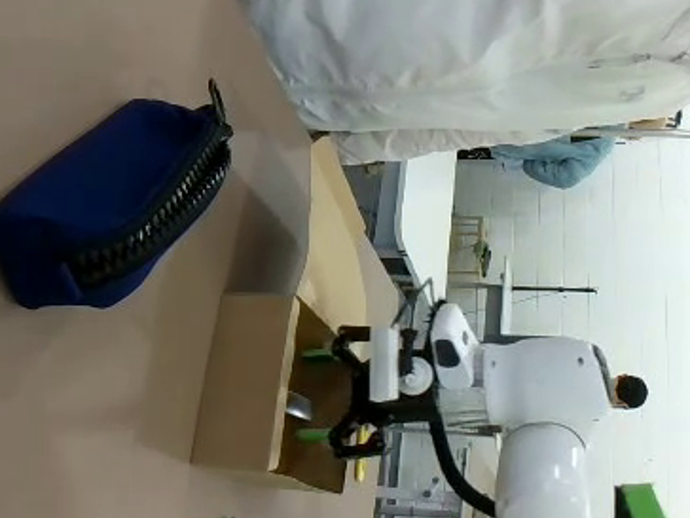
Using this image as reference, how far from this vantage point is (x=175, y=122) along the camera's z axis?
1.769 ft

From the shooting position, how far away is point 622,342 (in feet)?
14.304

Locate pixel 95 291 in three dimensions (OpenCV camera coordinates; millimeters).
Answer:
(-157, 18, 413)

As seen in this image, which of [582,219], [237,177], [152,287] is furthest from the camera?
[582,219]

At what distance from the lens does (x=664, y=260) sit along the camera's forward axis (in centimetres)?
451.6

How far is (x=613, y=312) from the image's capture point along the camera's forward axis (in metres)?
4.480

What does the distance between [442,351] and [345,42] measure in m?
0.397

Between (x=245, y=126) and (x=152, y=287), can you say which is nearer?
(x=152, y=287)

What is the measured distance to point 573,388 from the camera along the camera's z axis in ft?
2.162

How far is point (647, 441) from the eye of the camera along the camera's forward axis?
401.7 centimetres

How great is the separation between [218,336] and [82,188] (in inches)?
11.86

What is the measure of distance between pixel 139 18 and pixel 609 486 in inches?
166.14

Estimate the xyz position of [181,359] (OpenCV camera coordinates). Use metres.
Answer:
(-0.159, 0.094, 0.644)

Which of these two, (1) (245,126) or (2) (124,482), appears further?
(1) (245,126)

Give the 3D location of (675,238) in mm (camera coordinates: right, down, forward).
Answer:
(2378, -186, 4569)

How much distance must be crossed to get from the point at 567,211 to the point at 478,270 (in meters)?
0.811

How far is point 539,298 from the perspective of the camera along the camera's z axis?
4.675m

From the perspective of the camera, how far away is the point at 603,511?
155.33 inches

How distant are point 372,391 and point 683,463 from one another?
13.202 feet

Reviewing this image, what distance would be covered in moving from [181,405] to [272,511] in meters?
0.268

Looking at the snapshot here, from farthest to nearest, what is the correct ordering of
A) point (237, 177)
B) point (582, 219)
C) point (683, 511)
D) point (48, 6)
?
1. point (582, 219)
2. point (683, 511)
3. point (237, 177)
4. point (48, 6)

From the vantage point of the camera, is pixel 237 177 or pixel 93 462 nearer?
pixel 93 462

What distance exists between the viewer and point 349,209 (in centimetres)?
93.7
